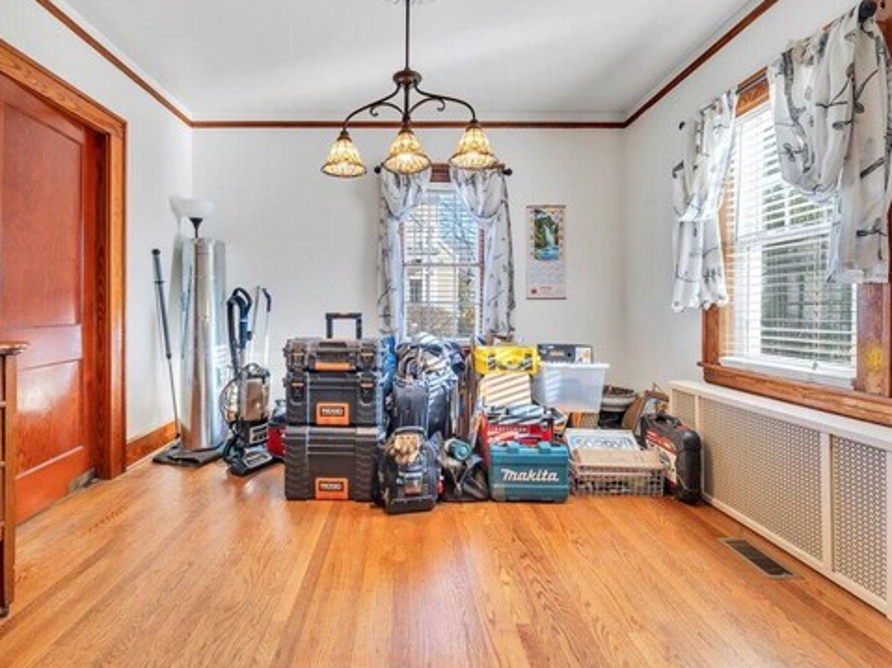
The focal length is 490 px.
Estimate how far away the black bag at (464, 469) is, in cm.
271.3
